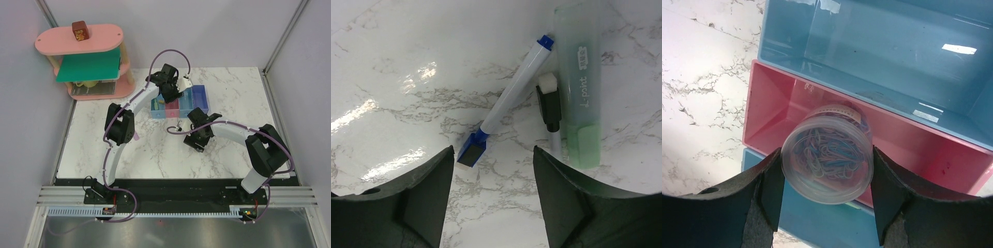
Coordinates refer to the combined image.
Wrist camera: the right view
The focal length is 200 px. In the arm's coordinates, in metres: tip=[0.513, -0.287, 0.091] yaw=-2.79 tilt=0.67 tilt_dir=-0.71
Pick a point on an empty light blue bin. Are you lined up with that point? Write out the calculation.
Empty light blue bin: pixel (869, 47)
Going straight down, the gripper lands at: (827, 149)
Offset right in the picture ≈ 0.014 m
Offset up in the picture ≈ 0.075 m
Picture right, in the arm's axes = (cos(yaw), sin(yaw)) = (cos(-2.79), sin(-2.79)) = (-0.939, -0.344)
Picture up, in the arm's axes = (-sin(yaw), cos(yaw)) = (0.344, -0.939)
Move = offset right · picture right + offset up · picture up = 0.014 · (-0.939, -0.344) + 0.075 · (0.344, -0.939) = (0.013, -0.075) m
Goal = tip + move = (0.513, -0.287) + (0.013, -0.075) = (0.526, -0.362) m
Length of the move = √(0.013² + (-0.075)²) = 0.076 m
Lined up (within 0.02 m)? 0.076 ≥ 0.02, so no
